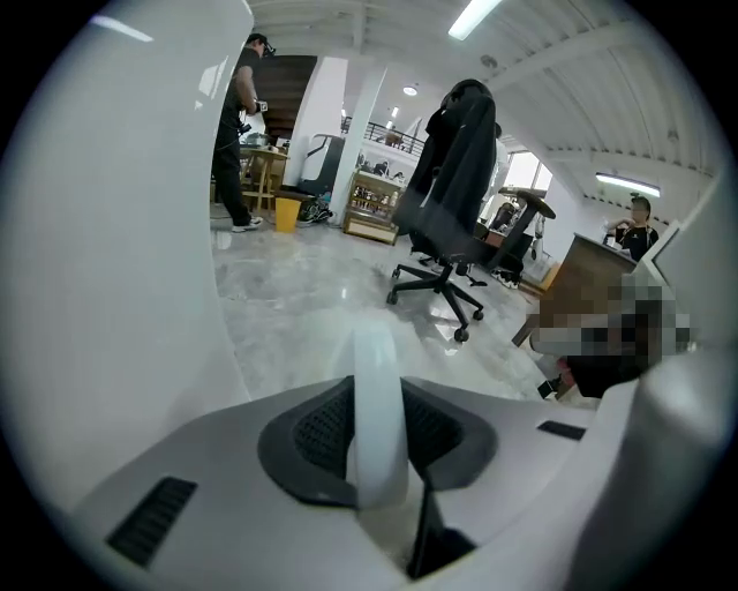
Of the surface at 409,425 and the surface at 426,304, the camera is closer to the surface at 409,425.
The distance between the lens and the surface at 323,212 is 2.14 m.
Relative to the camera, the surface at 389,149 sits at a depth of 5.82 m.
